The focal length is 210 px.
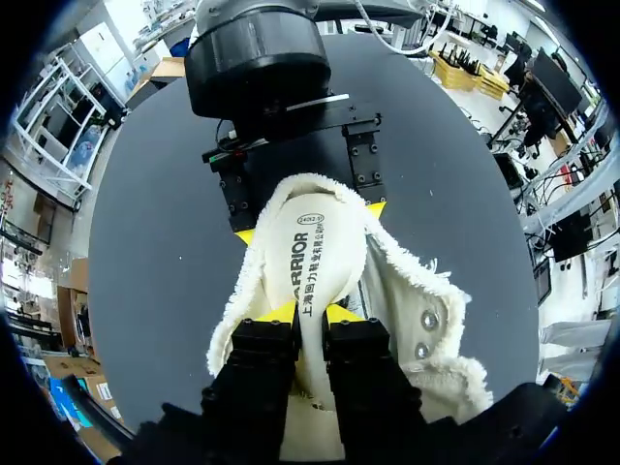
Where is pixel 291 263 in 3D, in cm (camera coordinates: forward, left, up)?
(10.6, 1.1, -1.9)

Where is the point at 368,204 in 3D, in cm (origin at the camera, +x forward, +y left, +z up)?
(14.3, -4.1, 1.6)

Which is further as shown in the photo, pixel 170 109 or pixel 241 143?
pixel 170 109

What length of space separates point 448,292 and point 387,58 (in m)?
0.410

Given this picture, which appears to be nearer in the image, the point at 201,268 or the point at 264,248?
the point at 264,248

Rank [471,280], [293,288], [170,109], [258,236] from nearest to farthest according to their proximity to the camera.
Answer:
1. [293,288]
2. [258,236]
3. [471,280]
4. [170,109]

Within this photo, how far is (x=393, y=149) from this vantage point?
0.657 ft

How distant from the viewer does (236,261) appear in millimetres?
177

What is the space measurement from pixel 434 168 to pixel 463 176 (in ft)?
0.138

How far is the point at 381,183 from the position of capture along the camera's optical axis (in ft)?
0.464

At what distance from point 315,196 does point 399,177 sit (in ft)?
0.340

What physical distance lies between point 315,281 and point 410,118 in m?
0.238

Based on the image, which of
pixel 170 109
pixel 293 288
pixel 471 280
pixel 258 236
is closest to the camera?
pixel 293 288

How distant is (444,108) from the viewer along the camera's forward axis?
220 mm

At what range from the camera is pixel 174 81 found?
325 millimetres

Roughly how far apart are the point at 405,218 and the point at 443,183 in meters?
0.067

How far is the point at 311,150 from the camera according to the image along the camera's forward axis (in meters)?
0.206

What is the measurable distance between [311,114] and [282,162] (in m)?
0.095

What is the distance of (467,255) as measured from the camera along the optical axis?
160mm

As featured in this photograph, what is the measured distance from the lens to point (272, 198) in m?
0.143

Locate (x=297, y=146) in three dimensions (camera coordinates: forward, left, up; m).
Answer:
(0.209, 0.015, 0.087)

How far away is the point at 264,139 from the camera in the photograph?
12.7cm

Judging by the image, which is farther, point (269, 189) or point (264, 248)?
point (269, 189)
